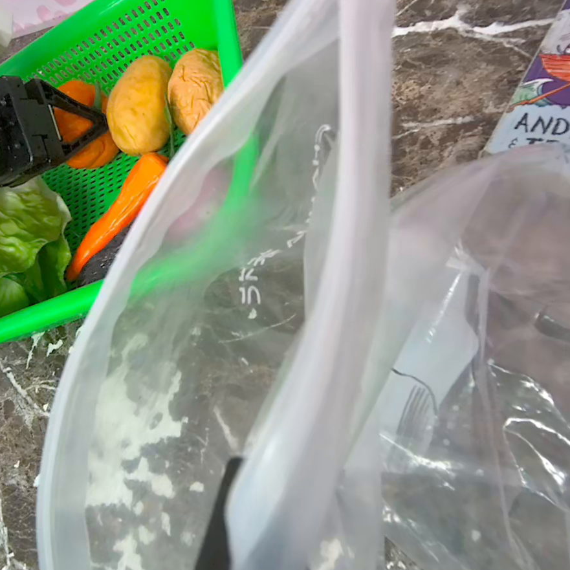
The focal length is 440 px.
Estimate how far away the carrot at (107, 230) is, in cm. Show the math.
Physical span ≈ 13.3 cm
Opposite edges: (72, 280), (160, 155)
Span in pixels = √((160 − 72)² + (280 − 155)²) = 153 px
Depth = focal length × physical span / span in pixels = 440 × 13.3 / 153 = 38.2 cm
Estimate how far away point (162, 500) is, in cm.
29.6
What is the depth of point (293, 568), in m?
0.06
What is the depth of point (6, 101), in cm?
32.8
